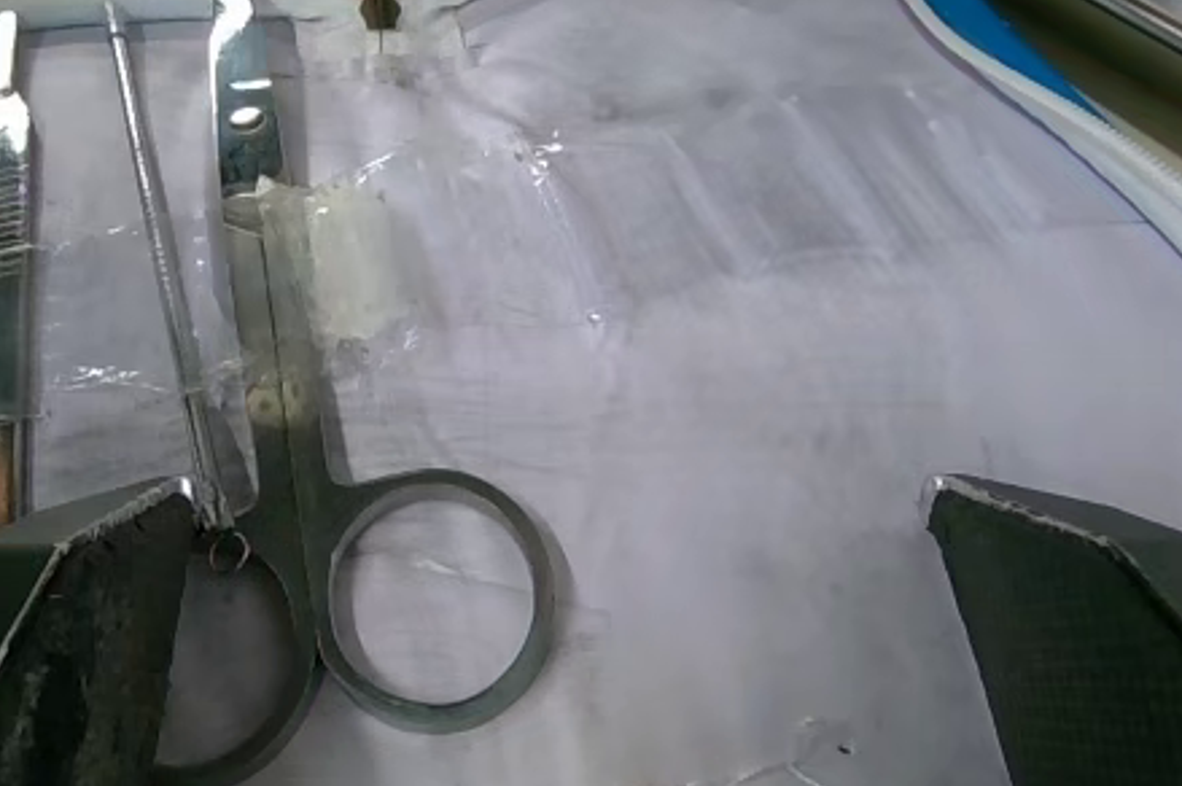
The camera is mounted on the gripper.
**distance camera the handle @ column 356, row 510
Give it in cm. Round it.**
11 cm, roughly.

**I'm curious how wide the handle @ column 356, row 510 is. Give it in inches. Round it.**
About 1 in across.

